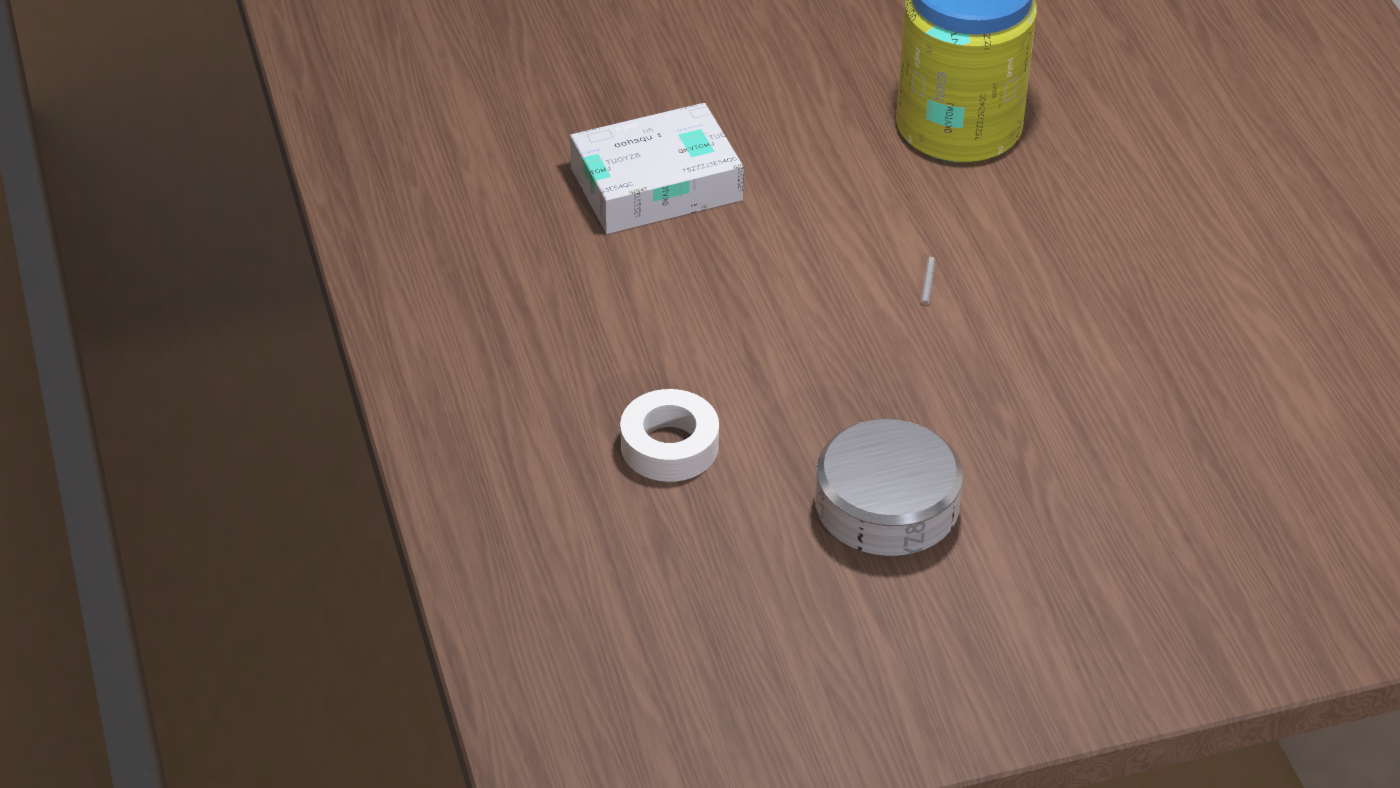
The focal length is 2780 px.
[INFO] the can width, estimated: 0.08 m
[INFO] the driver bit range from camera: 1.78 m
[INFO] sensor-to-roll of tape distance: 1.65 m
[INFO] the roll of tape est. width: 0.06 m
